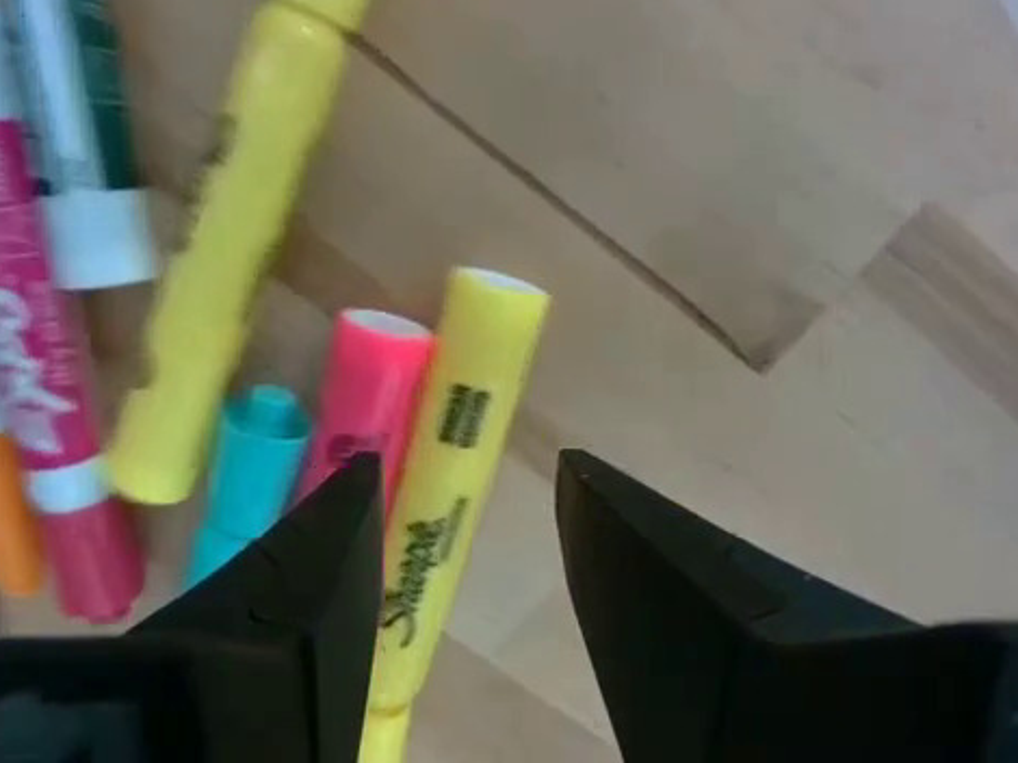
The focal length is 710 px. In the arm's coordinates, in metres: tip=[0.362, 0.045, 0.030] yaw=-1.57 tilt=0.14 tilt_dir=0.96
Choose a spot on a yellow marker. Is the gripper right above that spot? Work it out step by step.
Yellow marker: at (473, 373)
Where the gripper would land: (485, 432)
Offset right in the picture ≈ -0.003 m
Offset up in the picture ≈ 0.011 m
Picture right, in the arm's axes = (cos(yaw), sin(yaw)) = (cos(-1.57), sin(-1.57)) = (0.001, -1.000)
Picture up, in the arm's axes = (-sin(yaw), cos(yaw)) = (1.000, 0.001)
Move = offset right · picture right + offset up · picture up = -0.003 · (0.001, -1.000) + 0.011 · (1.000, 0.001) = (0.011, 0.003) m
Target = tip + move = (0.362, 0.045) + (0.011, 0.003) = (0.373, 0.048) m
Length of the move = √(0.011² + 0.003²) = 0.011 m
Lined up (within 0.02 m)? 0.011 < 0.02, so yes
